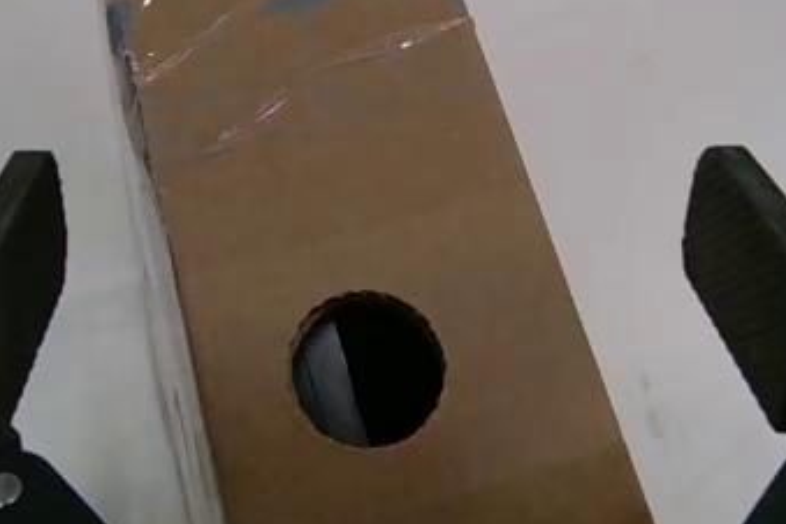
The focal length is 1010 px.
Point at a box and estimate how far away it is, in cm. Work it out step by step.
Pixel: (351, 214)
Edges: (172, 269), (530, 184)
Apparent size = √((530 - 172)² + (269 - 184)²) = 368 px
Physical size ≈ 4.9 cm
Distance from the camera = focal length · physical size / apparent size = 1010 · 4.9 / 368 = 13.4 cm
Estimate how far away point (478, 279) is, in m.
0.131
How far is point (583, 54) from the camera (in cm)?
42.4
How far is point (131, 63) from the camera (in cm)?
14.0
